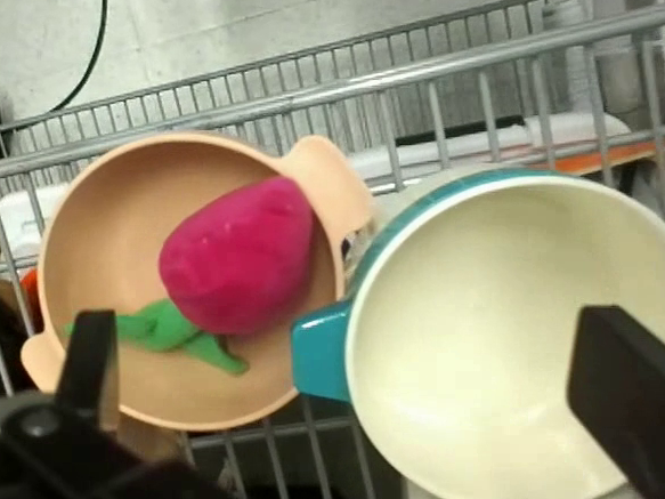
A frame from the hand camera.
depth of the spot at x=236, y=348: 0.346 m
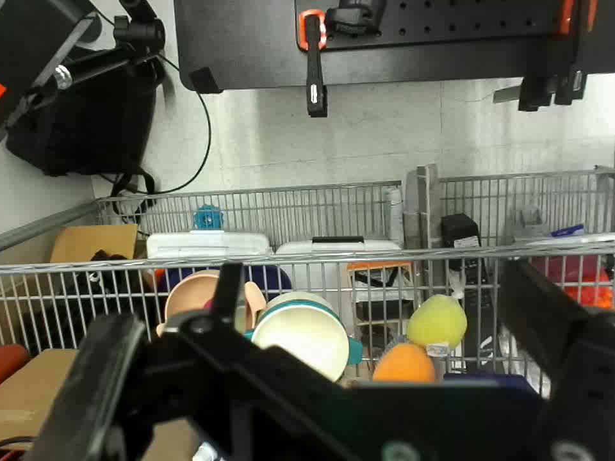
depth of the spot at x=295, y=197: 1.288 m
